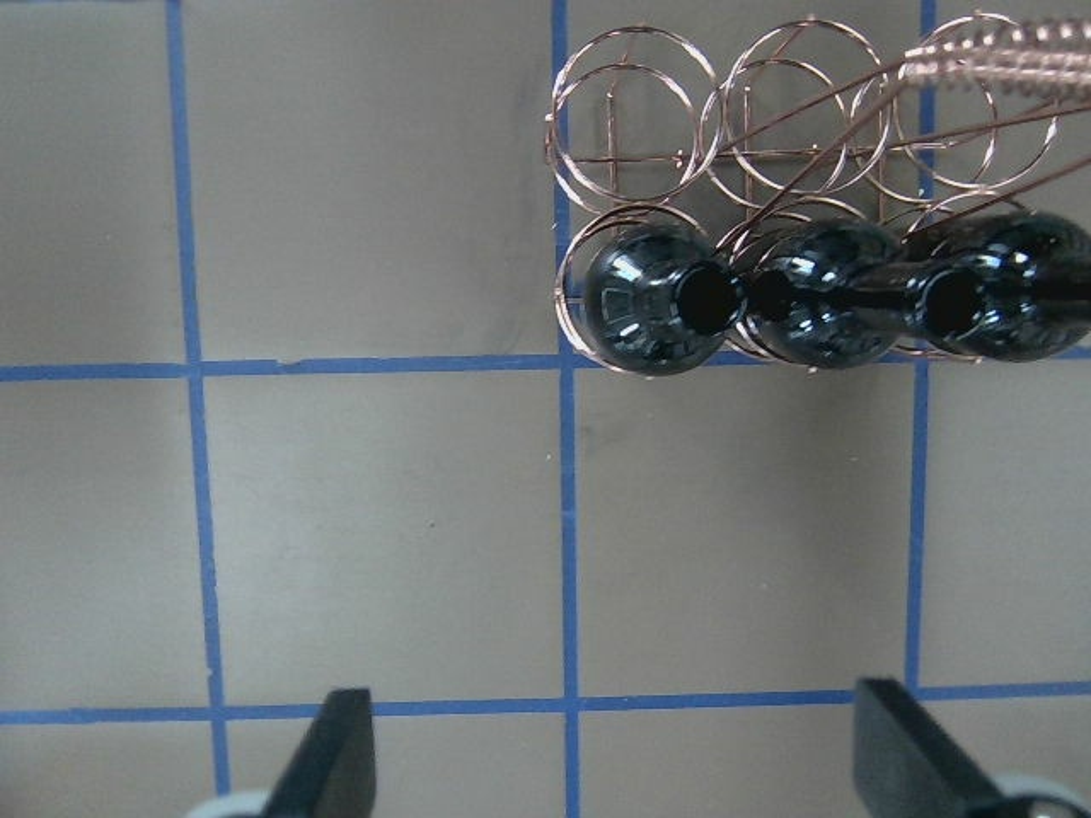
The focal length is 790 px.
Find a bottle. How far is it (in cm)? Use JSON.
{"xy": [665, 299], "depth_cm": 27.2}
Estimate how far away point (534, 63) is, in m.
0.50
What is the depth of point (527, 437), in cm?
52.6
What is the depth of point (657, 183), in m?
0.51
